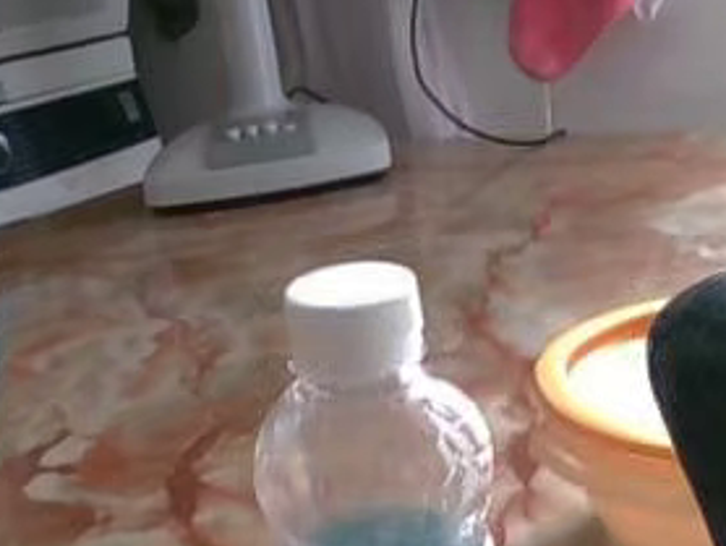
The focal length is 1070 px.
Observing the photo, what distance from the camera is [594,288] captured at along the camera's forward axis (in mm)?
617

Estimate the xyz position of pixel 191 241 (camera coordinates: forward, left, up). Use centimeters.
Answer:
(85.5, 13.8, 2.6)

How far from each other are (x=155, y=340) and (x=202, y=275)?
13.4cm

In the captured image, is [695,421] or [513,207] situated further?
[513,207]

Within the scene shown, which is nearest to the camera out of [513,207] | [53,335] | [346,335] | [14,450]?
[346,335]

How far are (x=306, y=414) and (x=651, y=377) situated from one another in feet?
0.427

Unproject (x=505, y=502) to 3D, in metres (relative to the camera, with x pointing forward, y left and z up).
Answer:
(0.404, -0.053, -0.086)

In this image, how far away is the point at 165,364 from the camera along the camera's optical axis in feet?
1.927

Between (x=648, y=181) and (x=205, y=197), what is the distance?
0.376 m

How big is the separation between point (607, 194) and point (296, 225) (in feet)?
0.786

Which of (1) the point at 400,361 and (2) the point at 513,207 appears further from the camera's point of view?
(2) the point at 513,207

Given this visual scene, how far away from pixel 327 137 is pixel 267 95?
0.444 ft

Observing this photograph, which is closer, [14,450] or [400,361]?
[400,361]

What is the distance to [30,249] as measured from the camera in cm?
90.5

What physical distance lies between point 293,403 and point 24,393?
15.12 inches

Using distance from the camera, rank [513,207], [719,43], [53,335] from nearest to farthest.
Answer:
[53,335] → [513,207] → [719,43]

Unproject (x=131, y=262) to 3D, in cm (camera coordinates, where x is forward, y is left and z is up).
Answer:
(81.6, 17.9, 0.9)

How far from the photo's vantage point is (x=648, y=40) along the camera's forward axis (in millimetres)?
1085

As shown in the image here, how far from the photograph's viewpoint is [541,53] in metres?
1.082

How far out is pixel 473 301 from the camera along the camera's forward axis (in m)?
0.623

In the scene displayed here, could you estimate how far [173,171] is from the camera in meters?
0.961

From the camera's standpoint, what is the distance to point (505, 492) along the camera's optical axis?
1.352 feet

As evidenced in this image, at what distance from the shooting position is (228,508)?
16.78 inches
